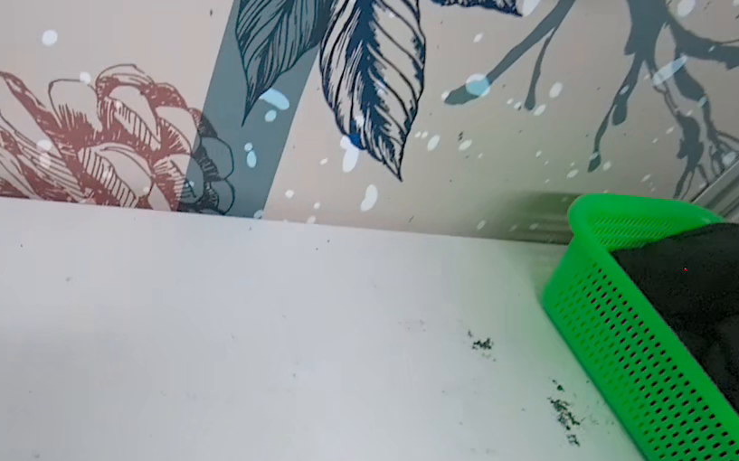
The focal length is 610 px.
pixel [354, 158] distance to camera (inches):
24.4
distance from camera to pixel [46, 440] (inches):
13.1
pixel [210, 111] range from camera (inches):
20.4
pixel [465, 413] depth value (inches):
21.2
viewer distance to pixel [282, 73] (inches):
20.9
